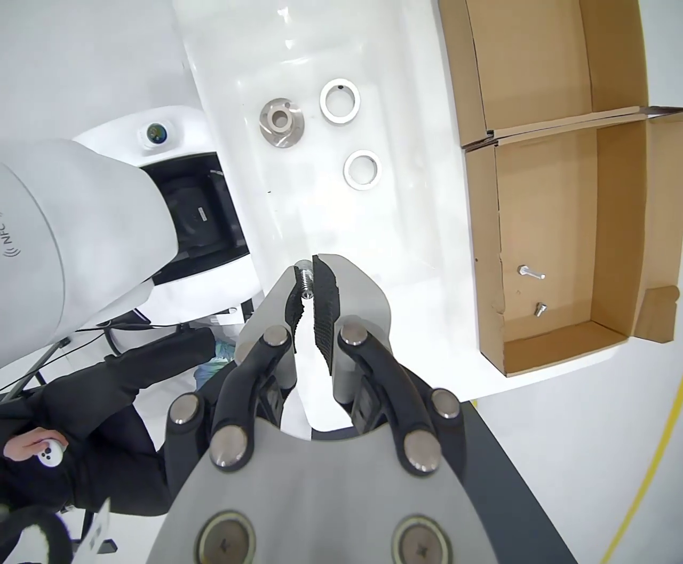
Next, the distance between the small threaded bolt at (306, 277) and the spot at (511, 280). Give it in millimetres.
The estimated distance from the spot at (511, 280) to the small threaded bolt at (306, 277) is 390 mm.
Which is closer to where the photo was taken from, the spot at (291, 211) or the small threaded bolt at (306, 277)?
Of the spot at (291, 211) and the small threaded bolt at (306, 277), the lower depth value goes to the small threaded bolt at (306, 277).
How far off is the spot at (602, 262) from whoever took this picture? Give it in millimetres.
The z-distance from the camera to the spot at (602, 262) is 362 mm.
From where this photo was taken, how far away is the spot at (374, 196)? Give it in millimetres.
Seen from the camera, the spot at (374, 196) lies at a depth of 348 mm.
i need the depth for the spot at (73, 467)
Give it in millimetres.
From the viewpoint of this photo, the spot at (73, 467) is 728 mm away.
From where this photo was taken, how far away is the spot at (511, 280)? Give it in millimetres.
Relative to the camera, the spot at (511, 280) sits at a depth of 380 mm.
How far from the spot at (73, 467) is the spot at (374, 196)? Give it in millimetres.
The straight-line distance between the spot at (374, 196) and the spot at (73, 467) is 1159 mm.
